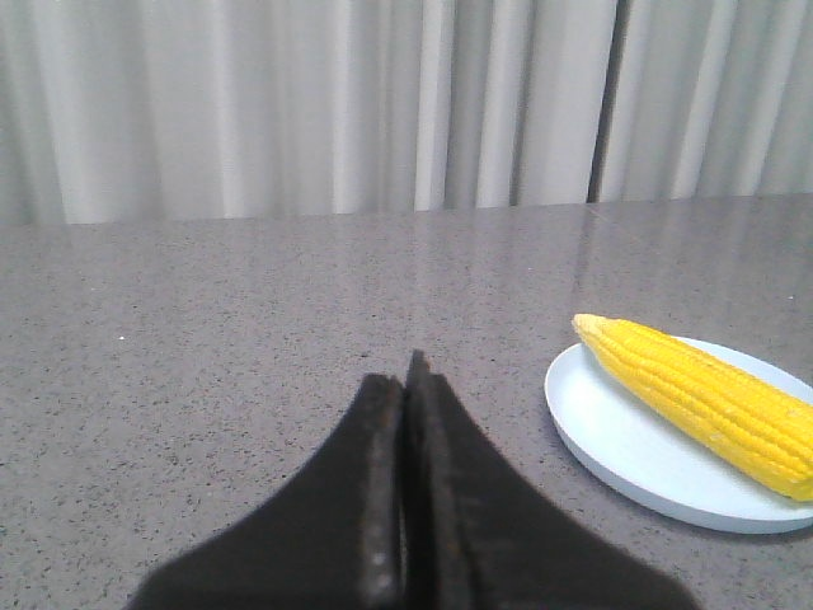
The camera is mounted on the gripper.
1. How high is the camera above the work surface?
9.8 inches
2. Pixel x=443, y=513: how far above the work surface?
7.6 inches
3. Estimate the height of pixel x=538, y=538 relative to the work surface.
7.8 inches
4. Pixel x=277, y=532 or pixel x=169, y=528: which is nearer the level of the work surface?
Pixel x=169, y=528
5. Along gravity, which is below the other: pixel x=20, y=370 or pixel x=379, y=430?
Pixel x=20, y=370
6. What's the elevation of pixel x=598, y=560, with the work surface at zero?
7.8 inches
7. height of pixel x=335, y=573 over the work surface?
7.9 inches
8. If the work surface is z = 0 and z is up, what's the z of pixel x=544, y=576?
7.9 inches
